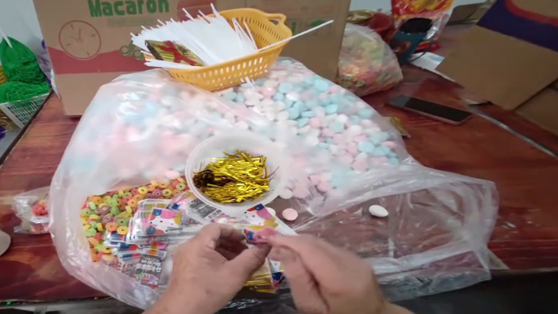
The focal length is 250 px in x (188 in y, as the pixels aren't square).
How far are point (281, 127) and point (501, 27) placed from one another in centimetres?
60.0

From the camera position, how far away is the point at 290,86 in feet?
1.761

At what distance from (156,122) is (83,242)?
29.7 centimetres

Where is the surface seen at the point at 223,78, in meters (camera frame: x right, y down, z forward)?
(-0.099, -0.181, 0.463)

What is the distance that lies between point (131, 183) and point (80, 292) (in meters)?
0.229

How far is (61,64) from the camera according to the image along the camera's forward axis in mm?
523

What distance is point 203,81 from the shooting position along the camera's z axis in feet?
1.480

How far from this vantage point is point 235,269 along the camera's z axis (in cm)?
20.8

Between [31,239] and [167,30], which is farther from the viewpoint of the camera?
[167,30]

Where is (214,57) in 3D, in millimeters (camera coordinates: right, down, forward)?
(-117, -235, 471)

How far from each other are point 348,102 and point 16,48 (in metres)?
1.929

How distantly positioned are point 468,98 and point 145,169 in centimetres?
86.7

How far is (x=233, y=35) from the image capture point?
529 mm

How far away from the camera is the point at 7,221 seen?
12.31 inches

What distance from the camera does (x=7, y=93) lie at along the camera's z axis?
1.167 m

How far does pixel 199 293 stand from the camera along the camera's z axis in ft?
0.597

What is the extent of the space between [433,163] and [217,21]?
1.850 feet

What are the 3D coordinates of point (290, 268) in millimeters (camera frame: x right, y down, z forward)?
(9, 112, 196)

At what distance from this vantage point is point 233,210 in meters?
0.393
